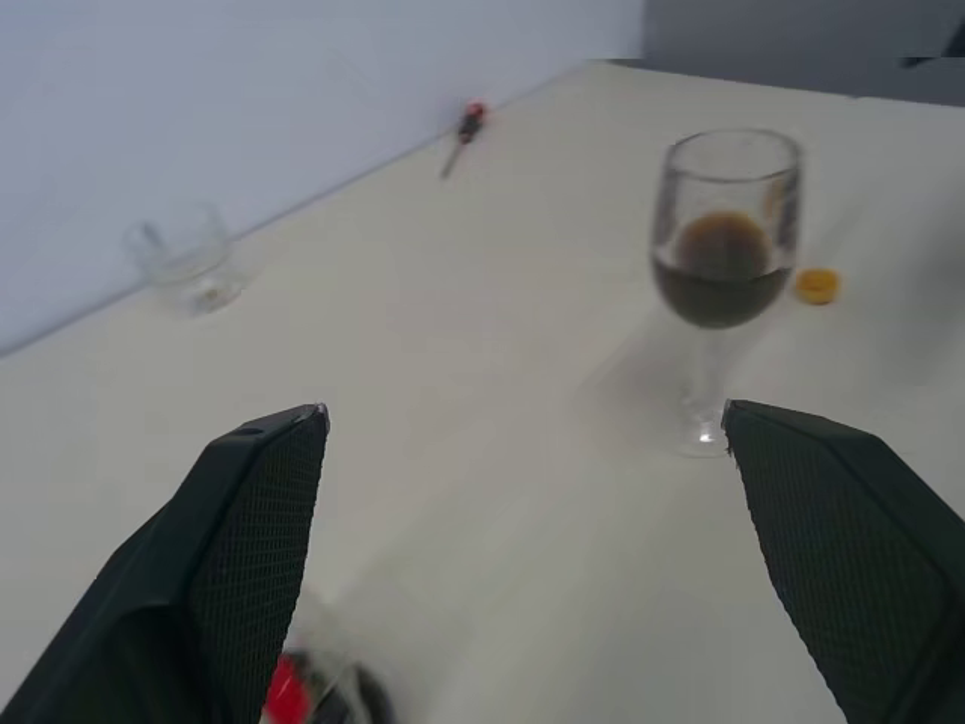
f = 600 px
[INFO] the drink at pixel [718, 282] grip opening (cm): 6
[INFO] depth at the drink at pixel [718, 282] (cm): 27
